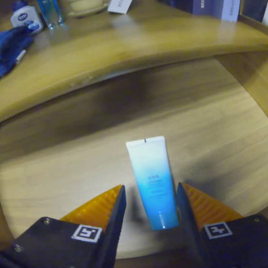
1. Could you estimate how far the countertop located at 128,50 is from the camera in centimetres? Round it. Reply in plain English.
Relative to the camera, the countertop located at 128,50 sits at a depth of 12cm.
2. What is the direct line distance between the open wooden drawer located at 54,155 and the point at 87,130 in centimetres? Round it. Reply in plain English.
The actual distance between the open wooden drawer located at 54,155 and the point at 87,130 is close to 7cm.
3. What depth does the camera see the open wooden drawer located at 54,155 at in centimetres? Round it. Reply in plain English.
The photo places the open wooden drawer located at 54,155 at a depth of 21cm.
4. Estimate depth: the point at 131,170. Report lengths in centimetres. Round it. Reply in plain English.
Along the camera's viewing axis, the point at 131,170 is 19cm out.
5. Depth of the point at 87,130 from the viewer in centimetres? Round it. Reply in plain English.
The point at 87,130 has a depth from the camera of 23cm.
